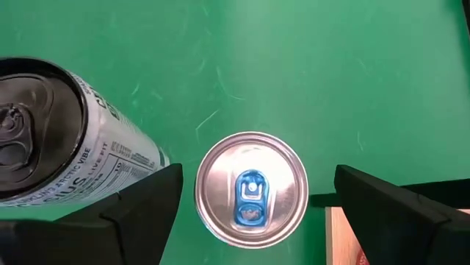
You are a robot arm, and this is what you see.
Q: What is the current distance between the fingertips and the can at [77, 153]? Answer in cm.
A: 7.3 cm.
